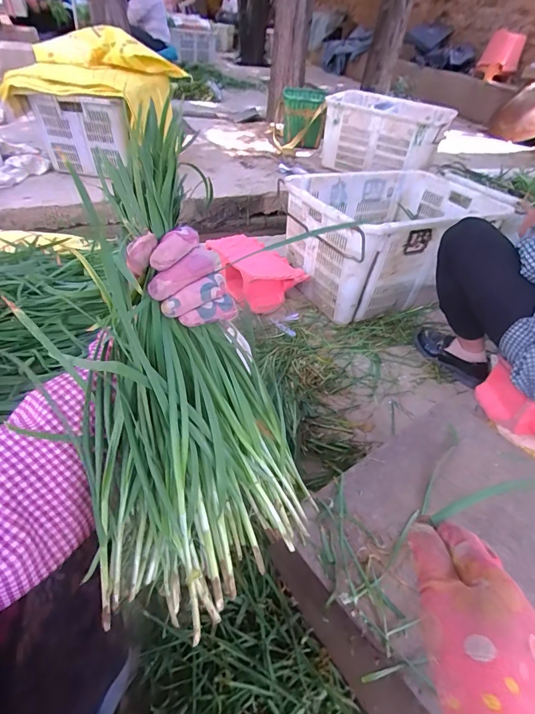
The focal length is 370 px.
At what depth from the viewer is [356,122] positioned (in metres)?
2.068

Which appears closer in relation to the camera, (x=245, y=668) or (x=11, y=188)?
(x=245, y=668)

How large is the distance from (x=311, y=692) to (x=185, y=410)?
53.4 centimetres

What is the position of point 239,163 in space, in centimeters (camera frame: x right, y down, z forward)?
(-16.4, -114.5, 220.4)

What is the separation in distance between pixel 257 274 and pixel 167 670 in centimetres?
103.2

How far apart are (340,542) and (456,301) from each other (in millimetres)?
781

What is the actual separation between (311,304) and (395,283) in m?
0.287

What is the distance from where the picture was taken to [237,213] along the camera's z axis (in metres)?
1.943

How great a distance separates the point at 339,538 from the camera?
1.699 ft

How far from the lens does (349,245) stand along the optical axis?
1.091 metres

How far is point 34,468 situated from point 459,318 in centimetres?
107.9

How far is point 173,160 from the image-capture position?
293 millimetres

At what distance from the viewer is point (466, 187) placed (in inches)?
56.58

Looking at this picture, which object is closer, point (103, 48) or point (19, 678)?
point (19, 678)

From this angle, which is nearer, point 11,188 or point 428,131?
point 11,188

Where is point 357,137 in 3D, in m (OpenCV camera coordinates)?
(0.520, -1.273, 2.160)

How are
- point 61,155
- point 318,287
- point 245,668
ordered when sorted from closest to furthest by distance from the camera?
point 245,668 < point 318,287 < point 61,155

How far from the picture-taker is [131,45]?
1.636 m

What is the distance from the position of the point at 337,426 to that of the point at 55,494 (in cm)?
73.8

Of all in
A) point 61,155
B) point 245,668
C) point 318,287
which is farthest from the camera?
point 61,155

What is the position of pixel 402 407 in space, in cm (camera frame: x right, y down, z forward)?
(36.4, 13.6, 100.5)

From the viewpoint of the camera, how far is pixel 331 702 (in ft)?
1.756

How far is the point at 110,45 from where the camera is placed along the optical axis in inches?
65.77
